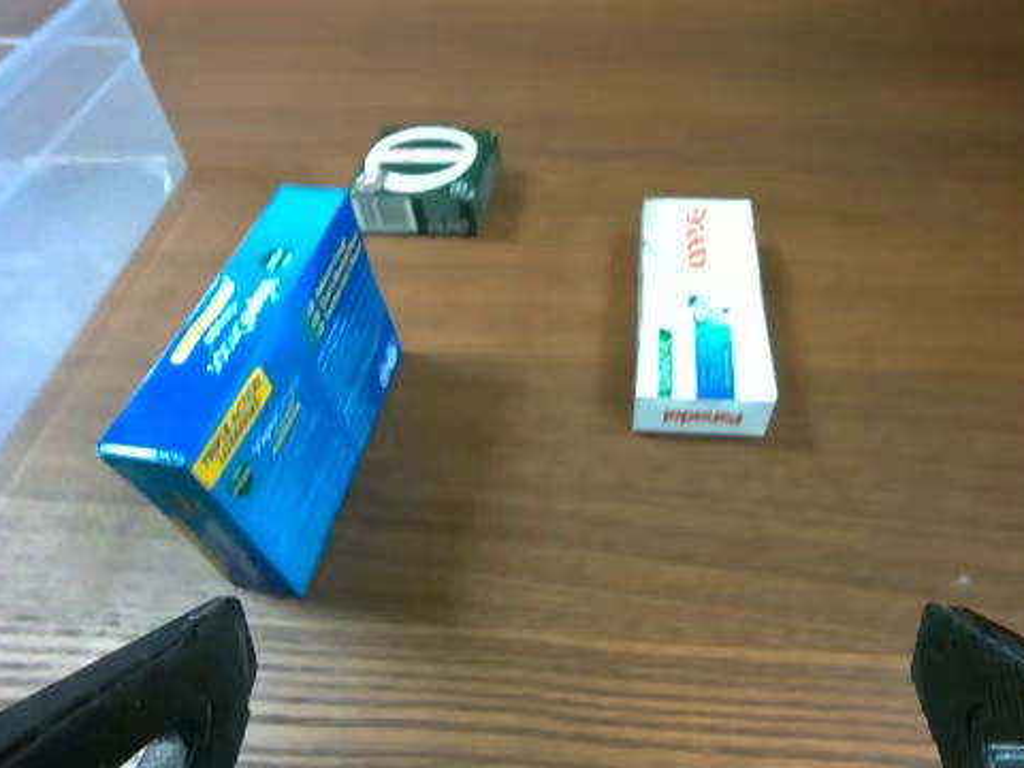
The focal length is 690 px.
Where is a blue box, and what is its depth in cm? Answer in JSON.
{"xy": [240, 429], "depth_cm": 18.4}
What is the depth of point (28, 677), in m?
0.210
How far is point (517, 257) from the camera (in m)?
0.336
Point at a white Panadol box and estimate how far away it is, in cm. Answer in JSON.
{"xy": [705, 359], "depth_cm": 25.7}
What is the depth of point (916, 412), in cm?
27.5
